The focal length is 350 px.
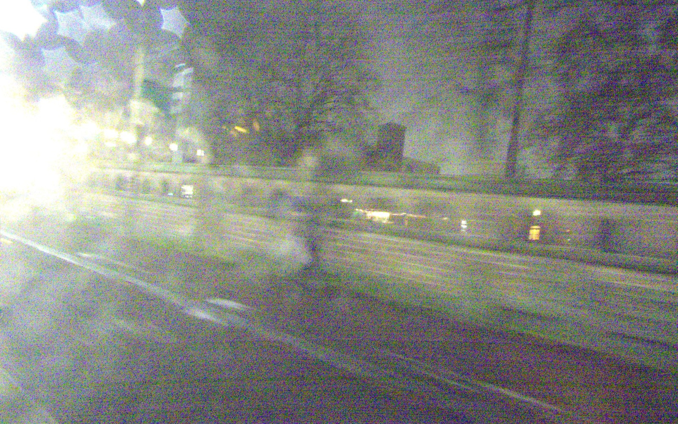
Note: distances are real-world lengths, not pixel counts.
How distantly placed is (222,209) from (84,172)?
7.60 m

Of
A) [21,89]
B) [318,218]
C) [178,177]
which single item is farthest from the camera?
[21,89]

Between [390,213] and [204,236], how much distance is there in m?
5.14

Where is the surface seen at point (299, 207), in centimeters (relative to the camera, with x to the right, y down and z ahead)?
(-71, -24, 608)

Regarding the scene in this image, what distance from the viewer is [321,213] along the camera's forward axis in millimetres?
6321

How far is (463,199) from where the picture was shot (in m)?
5.80

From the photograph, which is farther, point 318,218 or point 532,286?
point 318,218

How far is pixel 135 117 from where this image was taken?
494 inches

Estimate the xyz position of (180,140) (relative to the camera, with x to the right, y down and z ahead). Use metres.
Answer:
(-5.02, -2.46, 10.93)

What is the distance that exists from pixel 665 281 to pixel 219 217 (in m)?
8.54

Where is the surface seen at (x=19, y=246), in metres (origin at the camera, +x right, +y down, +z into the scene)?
(-7.81, 0.57, 8.47)

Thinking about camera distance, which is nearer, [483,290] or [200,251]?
[483,290]

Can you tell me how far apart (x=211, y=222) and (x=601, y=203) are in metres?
8.14

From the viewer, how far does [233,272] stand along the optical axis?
24.9 feet

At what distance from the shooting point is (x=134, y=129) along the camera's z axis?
1255 cm

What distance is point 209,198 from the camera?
9124mm

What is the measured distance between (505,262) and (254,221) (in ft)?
17.9

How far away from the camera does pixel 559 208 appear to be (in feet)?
16.9

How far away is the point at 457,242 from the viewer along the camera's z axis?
5786 mm

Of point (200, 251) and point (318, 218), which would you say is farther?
point (200, 251)

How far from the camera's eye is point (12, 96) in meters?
27.1

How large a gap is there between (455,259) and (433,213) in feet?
3.22

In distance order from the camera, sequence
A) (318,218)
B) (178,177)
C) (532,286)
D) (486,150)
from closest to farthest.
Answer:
(532,286)
(486,150)
(318,218)
(178,177)
